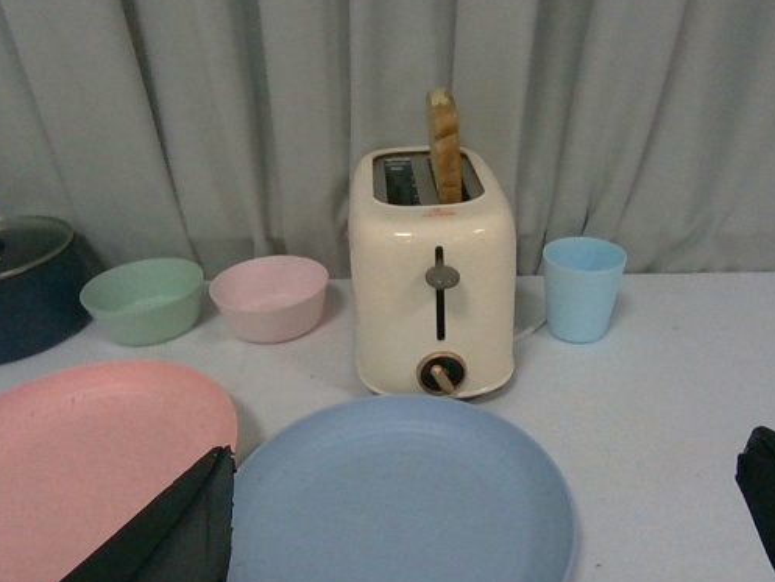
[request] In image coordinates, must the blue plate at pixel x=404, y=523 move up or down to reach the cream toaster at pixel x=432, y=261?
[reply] up
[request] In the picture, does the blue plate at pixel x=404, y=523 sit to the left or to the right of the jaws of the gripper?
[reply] left
